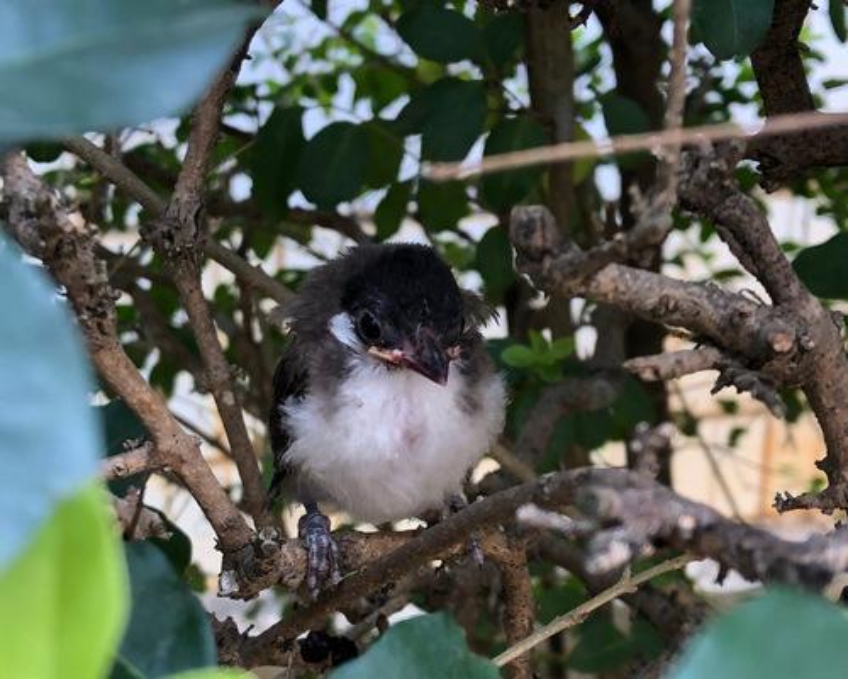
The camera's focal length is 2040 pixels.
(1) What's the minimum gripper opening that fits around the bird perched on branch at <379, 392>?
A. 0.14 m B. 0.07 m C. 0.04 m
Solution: B
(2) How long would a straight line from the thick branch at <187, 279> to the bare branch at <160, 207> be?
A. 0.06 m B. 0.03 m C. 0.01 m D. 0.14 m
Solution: B
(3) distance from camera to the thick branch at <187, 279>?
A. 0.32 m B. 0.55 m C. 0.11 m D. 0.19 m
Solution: B
